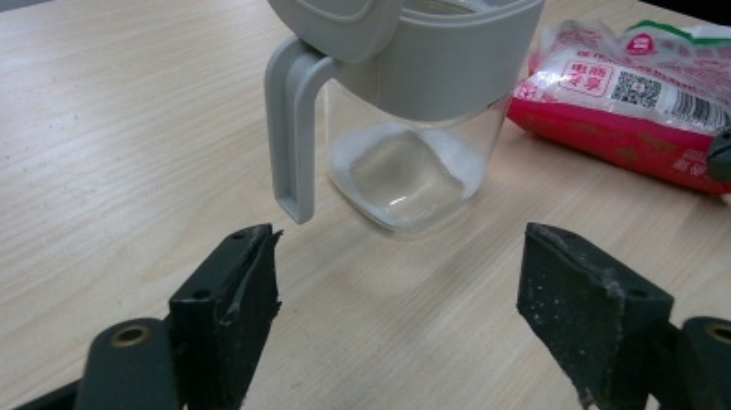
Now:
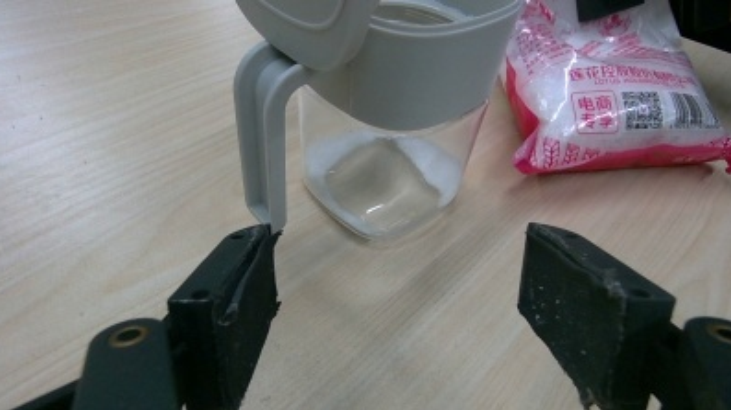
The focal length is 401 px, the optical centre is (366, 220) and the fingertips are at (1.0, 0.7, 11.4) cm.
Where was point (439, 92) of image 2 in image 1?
[465, 83]
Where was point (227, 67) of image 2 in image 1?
[251, 64]
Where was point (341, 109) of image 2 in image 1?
[368, 101]
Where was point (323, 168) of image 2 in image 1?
[347, 161]
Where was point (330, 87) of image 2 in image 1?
[357, 80]
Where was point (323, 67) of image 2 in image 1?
[353, 59]
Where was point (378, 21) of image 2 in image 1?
[407, 13]
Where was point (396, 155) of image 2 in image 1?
[420, 147]
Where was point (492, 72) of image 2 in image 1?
[518, 63]
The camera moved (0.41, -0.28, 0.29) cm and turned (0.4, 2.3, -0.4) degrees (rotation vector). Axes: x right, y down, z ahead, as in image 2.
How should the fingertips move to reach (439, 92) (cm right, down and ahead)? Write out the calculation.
In image 1: (465, 83)
Lens distortion: small
With the camera's turn undone = (465, 83) rotated by (-0.4, -2.3, 0.4) degrees = (449, 88)
Disparity in x = 449 - 439 = 10 px
Pixels from centre = 449 - 366 = 83 px
Depth = (focal length * move right - pixels from centre * move ahead) / disparity = (401 * 0.41 - 83 * 0.29) / 10 = (164.41 - 24.07) / 10 = 140.34 / 10 = 14.0 cm
Right of the camera = (x - centre x) * depth / focal length = (439 - 366) * 14.0 / 401 = 2.5 cm
Down from the camera = (y - centre y) * depth / focal length = (92 - 220) * 14.0 / 401 = -4.5 cm
Offset = (right, down, depth) - fingertips = (2.5, -4.5, 14.0) - (1.0, 0.7, 11.4) = (1.5, -5.2, 2.6) cm
Would the fingertips close on that exact spot? no
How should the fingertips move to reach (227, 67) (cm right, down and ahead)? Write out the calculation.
In image 1: (251, 64)
Lens distortion: small
With the camera's turn undone = (251, 64) rotated by (-0.4, -2.3, 0.4) degrees = (235, 64)
Disparity in x = 235 - 227 = 8 px, too small to triangulate
Depth by eye ≈ 29.7 cm
Right of the camera ≈ -10.4 cm
Down from the camera ≈ -11.5 cm
Offset = (right, down, depth) - fingertips = (-10.4, -11.5, 29.7) - (1.0, 0.7, 11.4) = (-11.4, -12.2, 18.3) cm
Would the fingertips close on that exact spot? no
